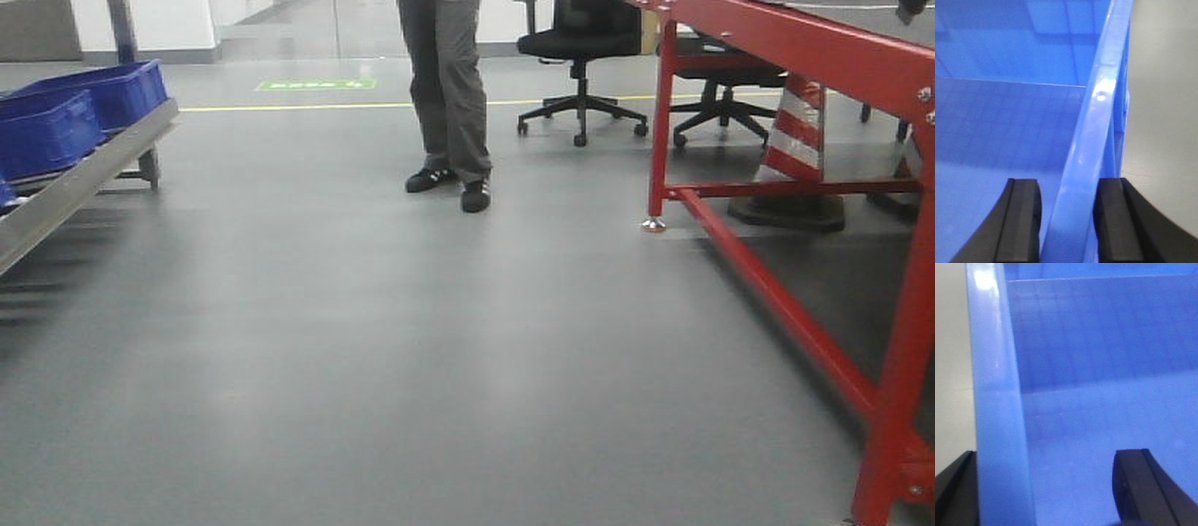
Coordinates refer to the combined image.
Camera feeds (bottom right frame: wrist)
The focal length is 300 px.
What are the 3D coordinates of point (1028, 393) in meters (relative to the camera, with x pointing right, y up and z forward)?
(-0.035, 0.001, 0.280)

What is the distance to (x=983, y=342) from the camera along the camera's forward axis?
4.97 inches

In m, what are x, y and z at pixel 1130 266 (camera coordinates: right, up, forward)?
(0.073, 0.145, 0.342)

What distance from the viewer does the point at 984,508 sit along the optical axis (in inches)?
3.26

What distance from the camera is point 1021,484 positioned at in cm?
9.8

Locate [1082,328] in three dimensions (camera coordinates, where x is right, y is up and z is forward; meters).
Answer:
(0.016, 0.067, 0.303)

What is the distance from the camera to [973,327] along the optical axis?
0.429 feet

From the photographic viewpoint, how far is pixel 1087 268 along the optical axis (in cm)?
32.9

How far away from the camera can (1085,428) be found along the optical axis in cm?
26.4

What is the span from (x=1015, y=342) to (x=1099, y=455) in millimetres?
137

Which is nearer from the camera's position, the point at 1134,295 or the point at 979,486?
the point at 979,486

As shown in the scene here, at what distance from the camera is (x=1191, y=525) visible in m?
0.075

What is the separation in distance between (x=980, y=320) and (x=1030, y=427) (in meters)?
0.145

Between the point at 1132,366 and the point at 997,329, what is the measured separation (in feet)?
0.625

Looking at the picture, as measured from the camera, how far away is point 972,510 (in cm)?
8.2

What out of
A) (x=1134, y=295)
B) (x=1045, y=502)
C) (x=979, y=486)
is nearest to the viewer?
(x=979, y=486)

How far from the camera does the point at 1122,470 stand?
9.8cm

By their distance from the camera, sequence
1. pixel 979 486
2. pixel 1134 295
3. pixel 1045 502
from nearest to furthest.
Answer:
pixel 979 486
pixel 1045 502
pixel 1134 295

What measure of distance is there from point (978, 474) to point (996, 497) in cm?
1.0

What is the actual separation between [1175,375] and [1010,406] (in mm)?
224

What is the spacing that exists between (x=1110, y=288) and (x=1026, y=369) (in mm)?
134
